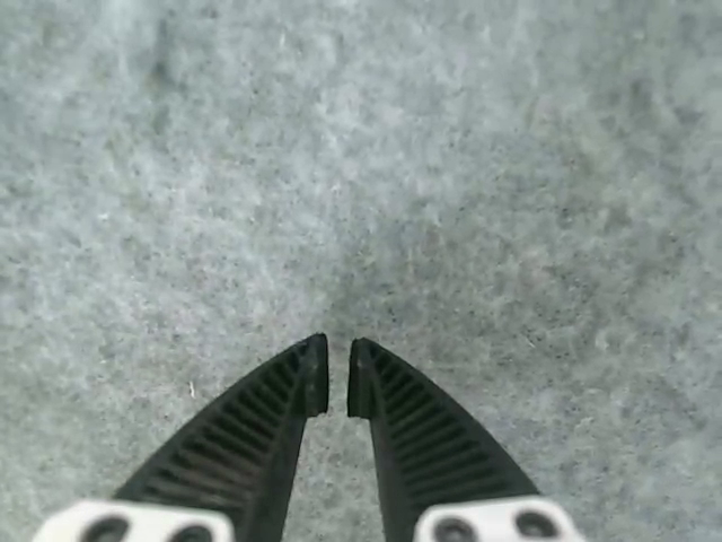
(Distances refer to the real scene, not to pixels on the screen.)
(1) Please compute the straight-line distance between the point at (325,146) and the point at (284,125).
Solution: 0.010 m
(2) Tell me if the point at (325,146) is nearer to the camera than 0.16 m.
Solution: Yes
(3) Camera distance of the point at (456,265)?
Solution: 0.130 m
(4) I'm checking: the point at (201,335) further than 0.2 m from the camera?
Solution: No
